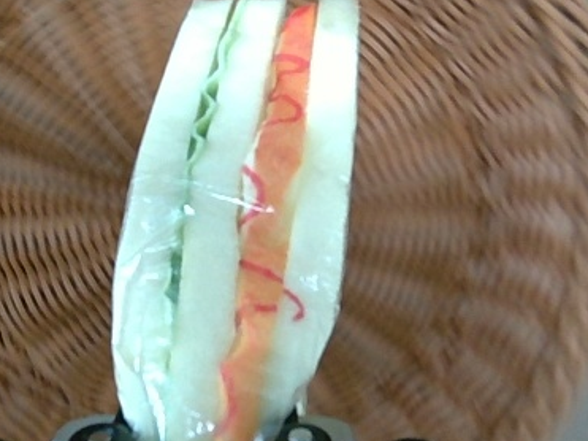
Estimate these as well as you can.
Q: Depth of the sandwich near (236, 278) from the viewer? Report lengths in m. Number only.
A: 0.131
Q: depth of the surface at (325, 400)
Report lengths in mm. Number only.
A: 275
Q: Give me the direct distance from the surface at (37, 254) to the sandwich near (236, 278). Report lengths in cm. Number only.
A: 15.6
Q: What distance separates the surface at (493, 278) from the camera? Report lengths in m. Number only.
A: 0.251
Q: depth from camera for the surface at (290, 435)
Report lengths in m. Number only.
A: 0.121
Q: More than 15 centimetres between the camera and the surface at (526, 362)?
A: yes
